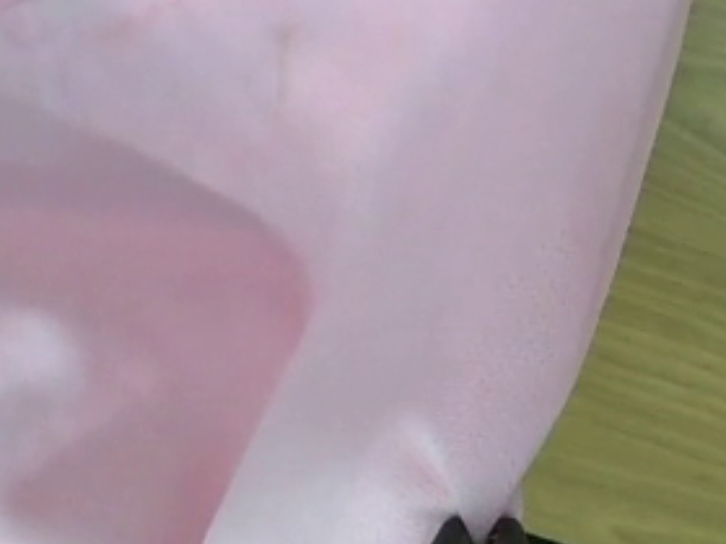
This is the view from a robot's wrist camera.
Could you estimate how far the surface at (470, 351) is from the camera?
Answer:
16.5 cm
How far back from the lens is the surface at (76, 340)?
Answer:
24.0 cm
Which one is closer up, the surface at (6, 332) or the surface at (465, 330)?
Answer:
The surface at (465, 330)
